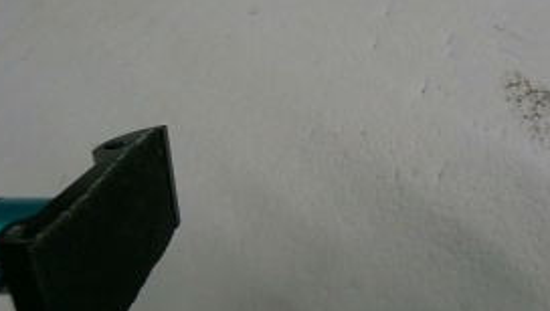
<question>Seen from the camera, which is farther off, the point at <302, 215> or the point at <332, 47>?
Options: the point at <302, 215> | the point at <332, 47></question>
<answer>the point at <332, 47></answer>
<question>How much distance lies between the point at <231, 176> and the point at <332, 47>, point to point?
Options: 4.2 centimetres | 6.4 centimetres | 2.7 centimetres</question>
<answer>6.4 centimetres</answer>
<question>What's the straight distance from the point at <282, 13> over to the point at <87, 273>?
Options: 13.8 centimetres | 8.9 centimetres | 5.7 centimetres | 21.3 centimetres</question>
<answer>13.8 centimetres</answer>
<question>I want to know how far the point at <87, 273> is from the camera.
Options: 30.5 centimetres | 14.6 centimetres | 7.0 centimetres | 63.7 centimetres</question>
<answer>7.0 centimetres</answer>
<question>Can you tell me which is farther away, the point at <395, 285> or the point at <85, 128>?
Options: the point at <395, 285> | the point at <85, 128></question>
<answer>the point at <85, 128></answer>
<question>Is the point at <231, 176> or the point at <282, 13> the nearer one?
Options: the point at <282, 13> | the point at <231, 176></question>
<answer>the point at <231, 176></answer>
